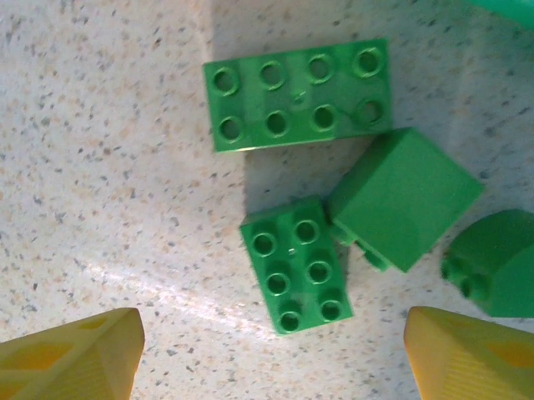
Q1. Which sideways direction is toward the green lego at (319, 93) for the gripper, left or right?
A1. Right.

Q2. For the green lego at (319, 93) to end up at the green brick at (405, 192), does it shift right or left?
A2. Right.

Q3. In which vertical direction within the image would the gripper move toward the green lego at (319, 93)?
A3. Up.

